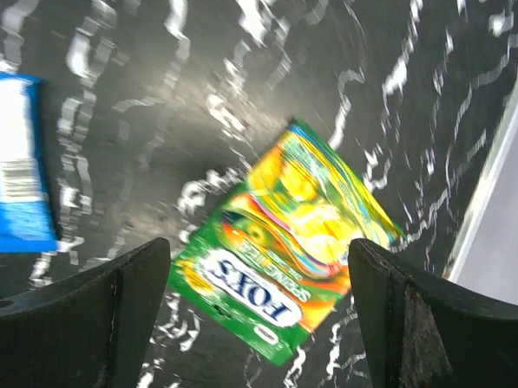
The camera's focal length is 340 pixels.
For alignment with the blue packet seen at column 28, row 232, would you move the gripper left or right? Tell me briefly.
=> From what I can see, left.
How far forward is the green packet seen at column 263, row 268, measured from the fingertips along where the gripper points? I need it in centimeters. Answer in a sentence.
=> It's 5.3cm.
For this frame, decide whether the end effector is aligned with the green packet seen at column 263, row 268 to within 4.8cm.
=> nope
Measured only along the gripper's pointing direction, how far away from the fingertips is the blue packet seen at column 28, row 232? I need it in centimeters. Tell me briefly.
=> 6.1cm in the pointing direction.
